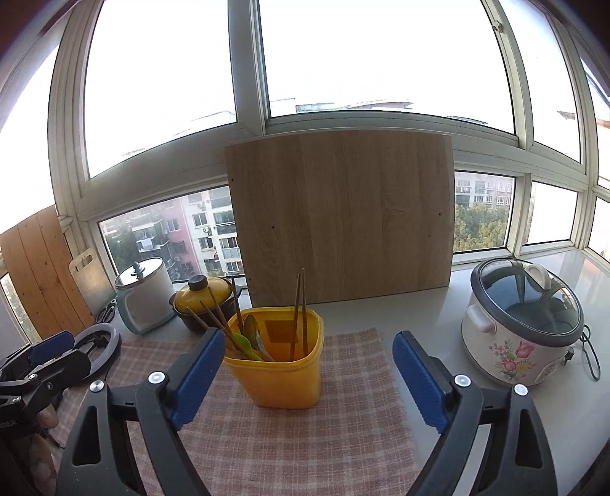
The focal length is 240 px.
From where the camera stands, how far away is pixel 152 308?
0.53 meters

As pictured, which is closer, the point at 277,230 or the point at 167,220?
the point at 277,230

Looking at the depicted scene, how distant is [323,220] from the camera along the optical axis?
1.734ft

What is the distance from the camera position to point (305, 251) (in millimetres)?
555

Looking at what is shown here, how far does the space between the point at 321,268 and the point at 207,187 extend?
37.1cm

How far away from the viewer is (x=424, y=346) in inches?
16.62

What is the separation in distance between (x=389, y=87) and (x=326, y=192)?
374 mm

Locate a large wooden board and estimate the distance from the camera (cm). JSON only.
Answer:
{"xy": [343, 217], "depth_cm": 52.6}

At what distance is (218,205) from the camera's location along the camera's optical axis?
0.63 meters

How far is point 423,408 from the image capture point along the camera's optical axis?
0.07 metres

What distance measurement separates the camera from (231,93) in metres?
0.45

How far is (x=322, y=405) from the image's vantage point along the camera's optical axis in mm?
341

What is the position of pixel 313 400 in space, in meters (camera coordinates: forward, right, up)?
(0.329, 0.010, -0.215)

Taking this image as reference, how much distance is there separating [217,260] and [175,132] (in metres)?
0.42

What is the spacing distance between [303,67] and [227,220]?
0.49 meters

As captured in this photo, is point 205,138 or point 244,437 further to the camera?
point 205,138

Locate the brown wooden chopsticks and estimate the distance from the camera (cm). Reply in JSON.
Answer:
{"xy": [295, 319], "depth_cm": 35.3}

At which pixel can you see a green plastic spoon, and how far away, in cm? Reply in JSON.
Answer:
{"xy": [244, 345], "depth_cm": 33.6}

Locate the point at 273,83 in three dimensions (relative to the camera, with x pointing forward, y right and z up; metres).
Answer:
(0.474, -0.088, 0.477)

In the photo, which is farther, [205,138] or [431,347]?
[205,138]
